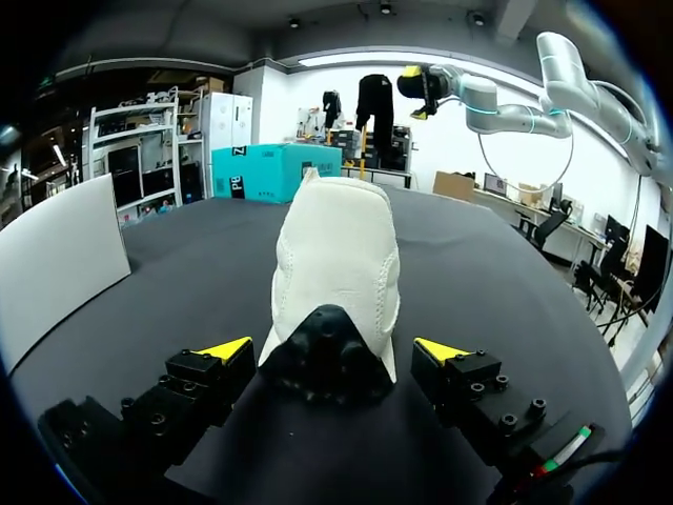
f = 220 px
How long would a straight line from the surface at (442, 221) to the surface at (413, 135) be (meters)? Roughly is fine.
Around 2.86 m.
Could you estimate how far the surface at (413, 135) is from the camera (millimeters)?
The camera is 2674 mm from the surface at (413, 135).
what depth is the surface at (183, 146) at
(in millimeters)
Roughly 2346 mm.
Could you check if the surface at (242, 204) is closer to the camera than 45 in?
Yes.
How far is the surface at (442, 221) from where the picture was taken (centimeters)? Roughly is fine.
The camera is 51 cm from the surface at (442, 221).
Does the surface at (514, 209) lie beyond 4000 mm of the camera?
No.
